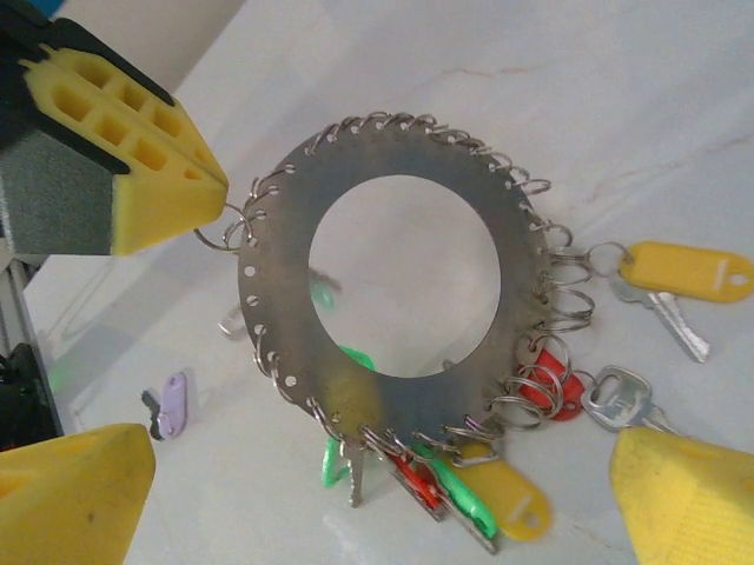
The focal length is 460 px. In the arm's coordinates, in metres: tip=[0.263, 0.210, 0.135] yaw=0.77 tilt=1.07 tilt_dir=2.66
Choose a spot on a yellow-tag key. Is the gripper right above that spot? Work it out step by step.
Yellow-tag key: at (713, 276)
Going straight down, the gripper lands at: (530, 496)
Gap right in the image ≈ 0.086 m
Gap up in the image ≈ 0.077 m
Image right, in the arm's axes = (cos(yaw), sin(yaw)) = (cos(0.77), sin(0.77)) = (0.718, 0.696)
Image up, in the arm's axes = (-sin(yaw), cos(yaw)) = (-0.696, 0.718)
Move = gap right * image right + gap up * image up = 0.086 * (0.718, 0.696) + 0.077 * (-0.696, 0.718) = (0.008, 0.115) m
Goal = tip + move = (0.263, 0.210) + (0.008, 0.115) = (0.271, 0.325) m
Distance to move = sqrt(0.008^2 + 0.115^2) = 0.115 m
Lined up (within 0.02 m)? 0.115 >= 0.02, so no
